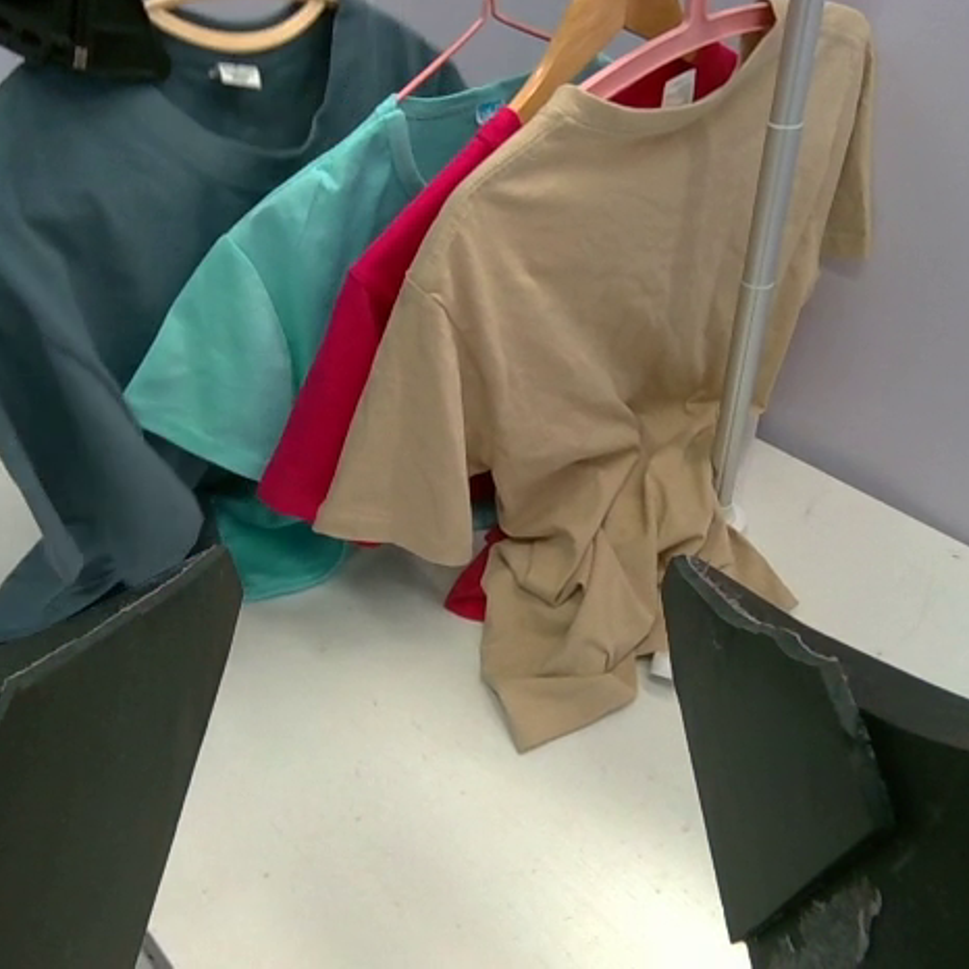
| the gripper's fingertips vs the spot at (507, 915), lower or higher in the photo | higher |
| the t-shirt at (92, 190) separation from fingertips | 0.43 metres |
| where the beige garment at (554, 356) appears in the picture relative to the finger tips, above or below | above |
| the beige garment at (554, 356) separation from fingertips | 0.44 metres |
